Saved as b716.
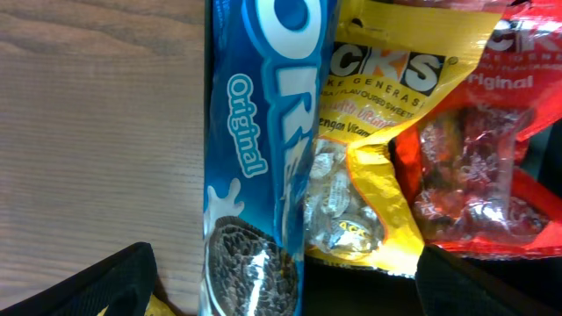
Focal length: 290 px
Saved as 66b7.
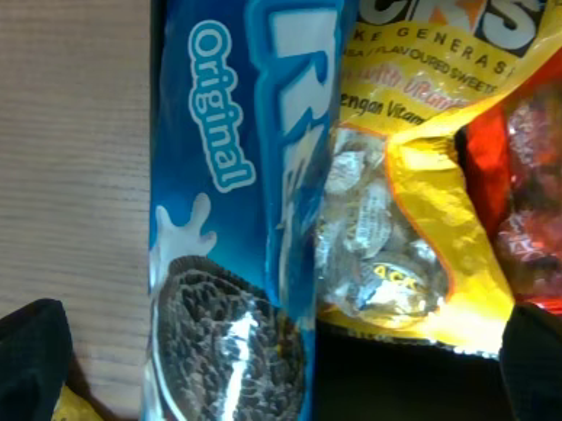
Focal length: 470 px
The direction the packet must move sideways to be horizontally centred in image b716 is left.
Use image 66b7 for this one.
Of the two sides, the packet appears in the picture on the right.
